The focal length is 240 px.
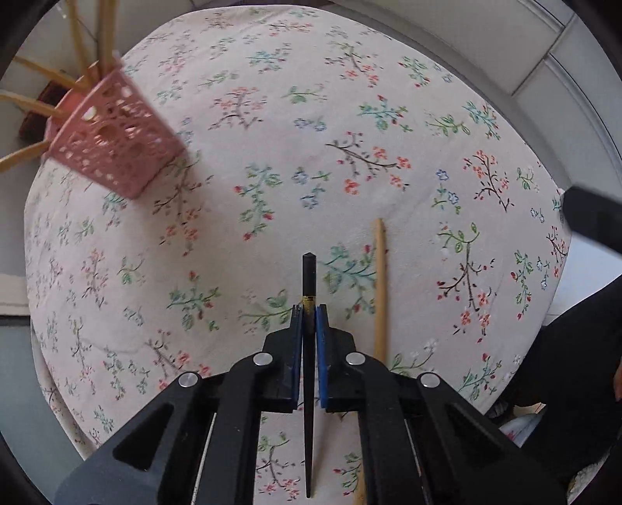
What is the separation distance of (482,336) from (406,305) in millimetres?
70

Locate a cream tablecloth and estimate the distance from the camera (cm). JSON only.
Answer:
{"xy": [272, 163], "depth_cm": 15.3}

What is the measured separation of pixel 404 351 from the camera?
13.4cm

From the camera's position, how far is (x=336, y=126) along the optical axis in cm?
15.6

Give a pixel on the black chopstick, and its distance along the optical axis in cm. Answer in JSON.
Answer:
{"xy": [308, 280], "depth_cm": 11.9}

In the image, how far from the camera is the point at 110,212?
0.510 ft

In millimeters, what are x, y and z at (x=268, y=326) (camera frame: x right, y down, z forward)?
(-26, 44, 140)

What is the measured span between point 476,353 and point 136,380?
10.30 inches

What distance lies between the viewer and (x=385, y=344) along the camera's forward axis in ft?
0.44

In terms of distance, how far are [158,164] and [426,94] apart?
237mm

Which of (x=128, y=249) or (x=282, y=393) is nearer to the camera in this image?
(x=282, y=393)

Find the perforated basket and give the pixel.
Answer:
(113, 144)

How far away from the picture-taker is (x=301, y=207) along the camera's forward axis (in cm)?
14.8

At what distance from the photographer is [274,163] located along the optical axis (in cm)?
15.3

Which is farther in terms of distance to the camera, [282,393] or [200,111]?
[200,111]

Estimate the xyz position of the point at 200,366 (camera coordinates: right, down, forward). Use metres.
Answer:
(-0.074, 0.075, 0.137)

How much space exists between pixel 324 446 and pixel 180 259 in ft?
0.54

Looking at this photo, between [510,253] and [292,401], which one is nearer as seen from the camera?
[292,401]

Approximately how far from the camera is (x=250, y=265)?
0.476ft

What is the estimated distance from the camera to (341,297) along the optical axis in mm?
141
